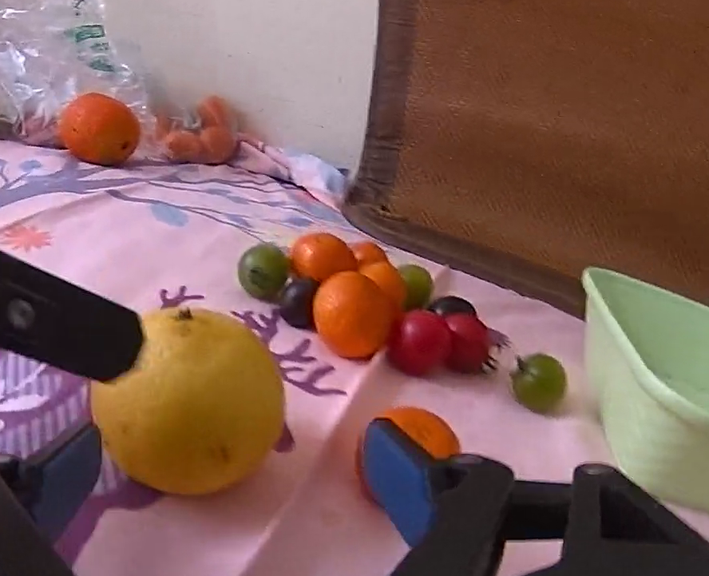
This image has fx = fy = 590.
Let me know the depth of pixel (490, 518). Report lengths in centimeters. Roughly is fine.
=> 8 cm.
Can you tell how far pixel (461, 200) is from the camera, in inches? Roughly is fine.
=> 21 in.
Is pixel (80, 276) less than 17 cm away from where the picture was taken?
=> No.
